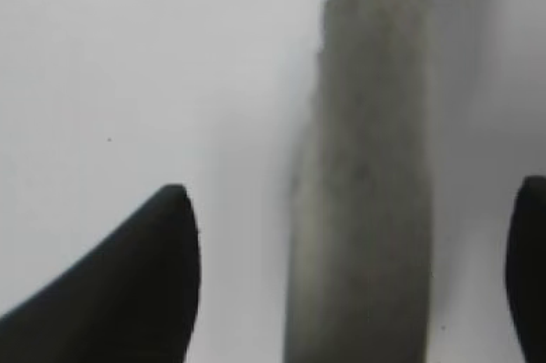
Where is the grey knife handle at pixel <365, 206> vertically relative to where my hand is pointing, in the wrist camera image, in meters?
0.038 m up
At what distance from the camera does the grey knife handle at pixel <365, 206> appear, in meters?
0.062 m
